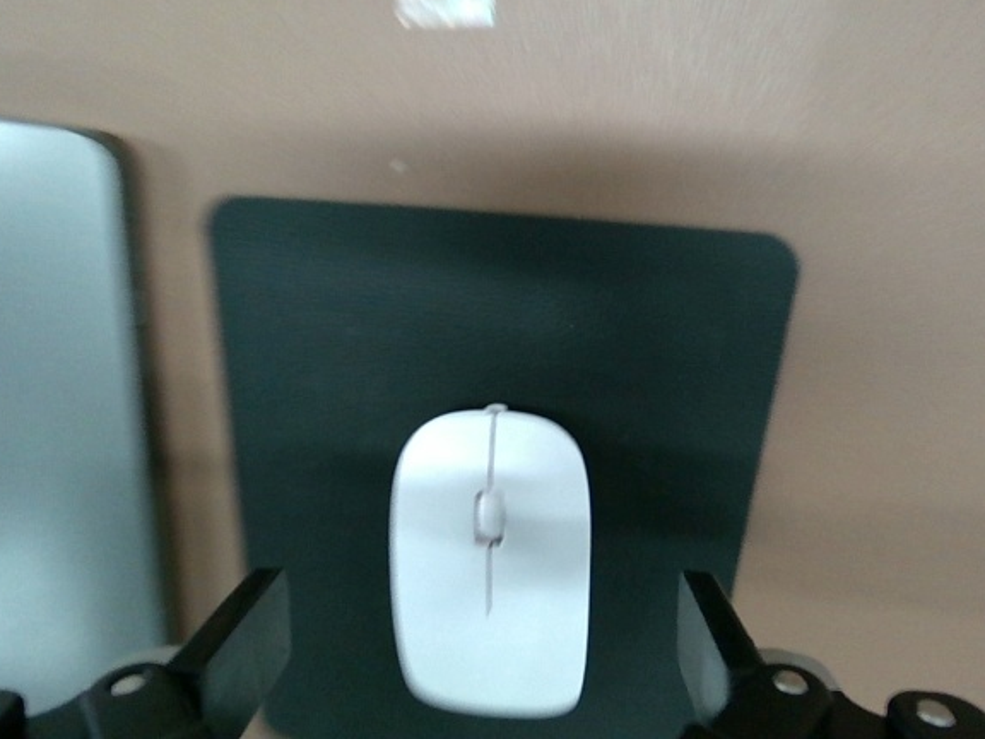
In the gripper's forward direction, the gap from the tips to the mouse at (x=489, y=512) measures 3.5 cm.
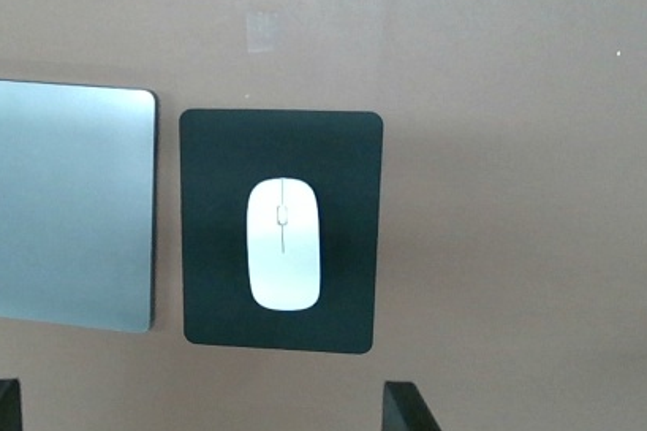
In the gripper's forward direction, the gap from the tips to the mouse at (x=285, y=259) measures 33.5 cm.
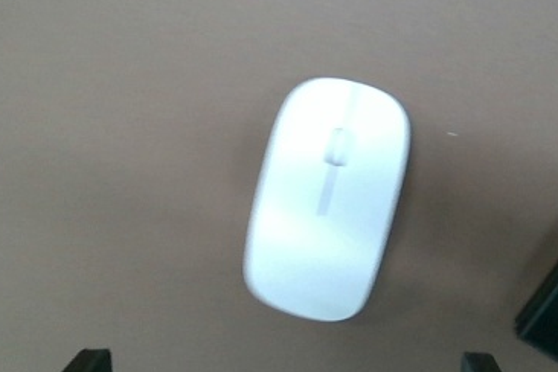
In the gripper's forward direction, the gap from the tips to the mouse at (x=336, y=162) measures 9.5 cm.
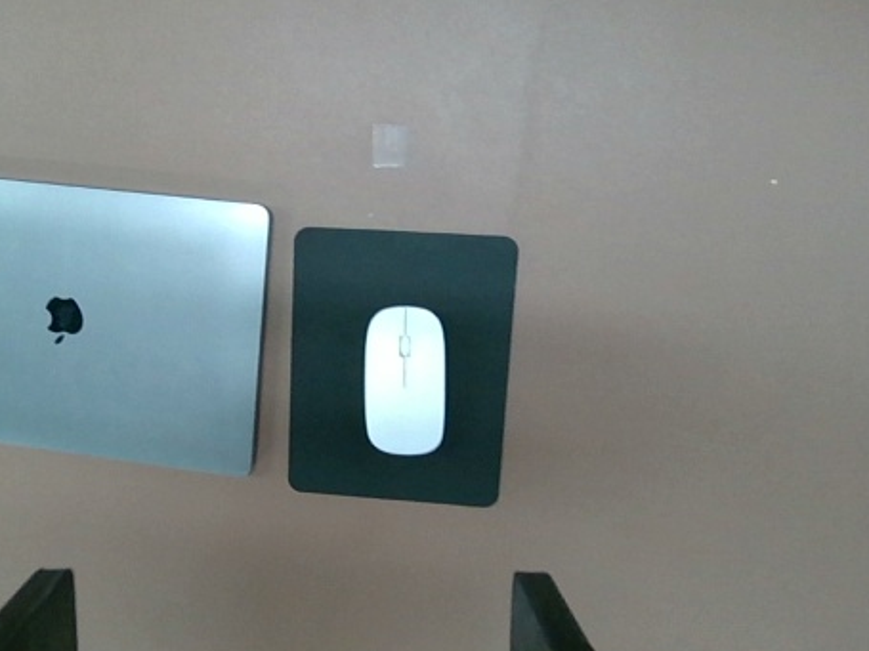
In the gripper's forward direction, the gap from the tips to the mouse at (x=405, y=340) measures 38.2 cm.
